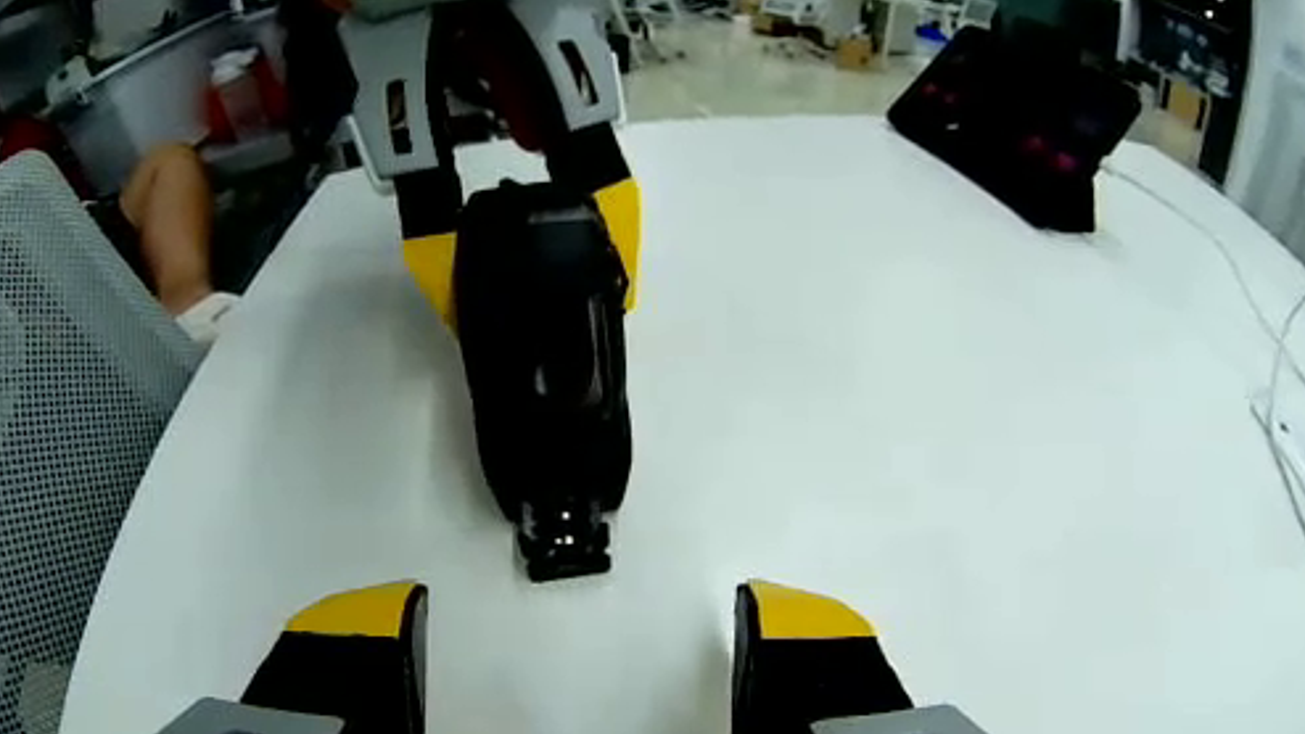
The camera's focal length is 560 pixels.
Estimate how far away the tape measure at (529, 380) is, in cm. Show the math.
Real span ≈ 4.6 cm
Edges: (467, 382), (623, 379)
Span in pixels = √((623 - 467)² + (382 - 379)²) = 156 px
Depth = focal length · real span / span in pixels = 560 · 4.6 / 156 = 16.5 cm
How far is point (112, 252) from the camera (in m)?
0.23
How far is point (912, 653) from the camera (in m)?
0.12
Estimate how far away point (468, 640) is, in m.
0.14
